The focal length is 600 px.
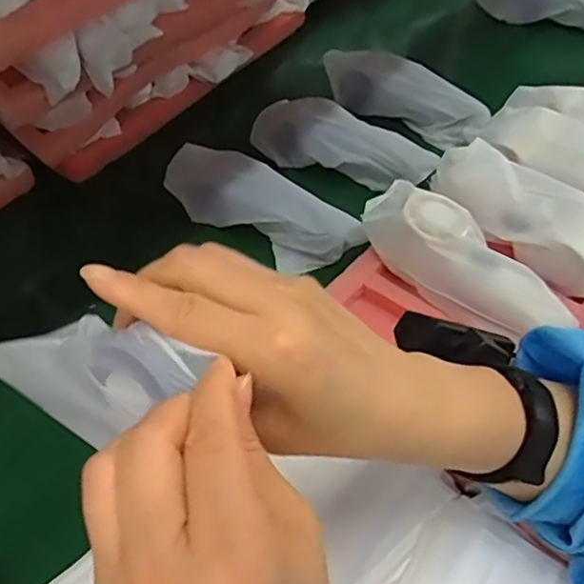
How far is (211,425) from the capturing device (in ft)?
0.643

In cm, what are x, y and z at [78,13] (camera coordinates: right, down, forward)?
(-18.6, -24.2, 50.9)

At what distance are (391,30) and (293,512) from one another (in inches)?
38.40

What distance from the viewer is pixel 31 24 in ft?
1.600

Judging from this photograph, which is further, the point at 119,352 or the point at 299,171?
the point at 299,171

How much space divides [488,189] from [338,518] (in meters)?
0.307

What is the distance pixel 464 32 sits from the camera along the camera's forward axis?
0.976 meters

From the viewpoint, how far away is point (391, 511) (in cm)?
38.7

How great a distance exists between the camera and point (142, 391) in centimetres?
23.1

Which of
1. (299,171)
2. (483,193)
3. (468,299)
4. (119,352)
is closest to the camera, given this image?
(119,352)

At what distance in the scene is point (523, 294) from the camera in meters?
0.480

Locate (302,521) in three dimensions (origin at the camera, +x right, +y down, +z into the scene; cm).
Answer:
(0.3, 8.1, 21.2)

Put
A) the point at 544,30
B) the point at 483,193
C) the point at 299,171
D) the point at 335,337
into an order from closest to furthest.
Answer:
1. the point at 335,337
2. the point at 483,193
3. the point at 299,171
4. the point at 544,30

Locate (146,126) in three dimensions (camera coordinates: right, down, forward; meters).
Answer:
(-0.170, -0.192, 0.684)

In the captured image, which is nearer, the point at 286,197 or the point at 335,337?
the point at 335,337

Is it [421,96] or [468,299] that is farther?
[421,96]

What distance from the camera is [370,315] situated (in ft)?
1.684

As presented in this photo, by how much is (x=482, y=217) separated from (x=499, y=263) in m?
0.069

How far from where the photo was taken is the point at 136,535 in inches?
7.00

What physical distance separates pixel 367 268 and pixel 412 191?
0.073 m

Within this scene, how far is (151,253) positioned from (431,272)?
404mm

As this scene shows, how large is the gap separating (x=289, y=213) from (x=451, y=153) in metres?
0.152

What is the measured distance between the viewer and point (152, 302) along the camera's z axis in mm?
230
